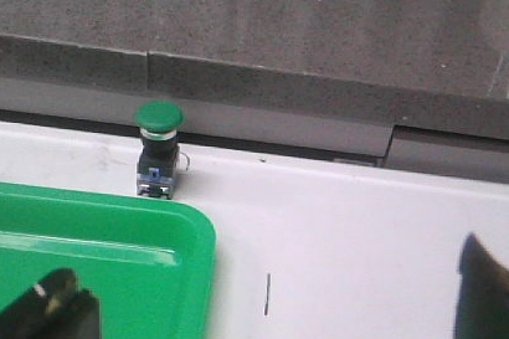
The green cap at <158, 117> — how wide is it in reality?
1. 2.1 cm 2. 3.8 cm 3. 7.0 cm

2

